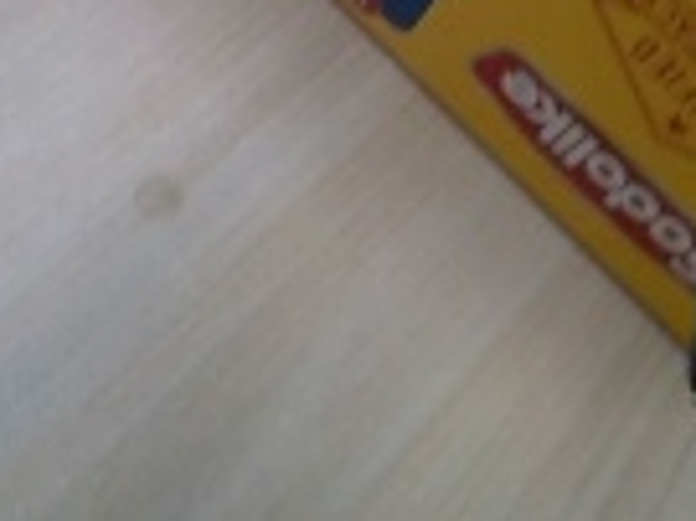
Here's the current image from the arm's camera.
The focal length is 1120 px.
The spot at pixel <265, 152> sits 15.2 centimeters from the camera.
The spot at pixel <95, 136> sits 14.4 centimeters from the camera.
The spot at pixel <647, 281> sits 16.2 centimeters from the camera.
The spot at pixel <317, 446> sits 14.2 centimeters from the camera.
